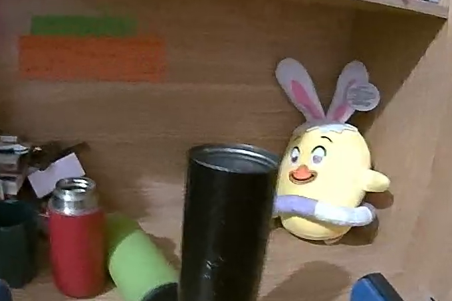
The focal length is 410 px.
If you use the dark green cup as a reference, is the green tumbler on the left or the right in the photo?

right

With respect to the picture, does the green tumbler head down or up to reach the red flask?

up

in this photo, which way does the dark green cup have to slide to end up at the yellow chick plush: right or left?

right

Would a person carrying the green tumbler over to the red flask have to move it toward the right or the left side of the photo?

left

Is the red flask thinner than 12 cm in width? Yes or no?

Yes

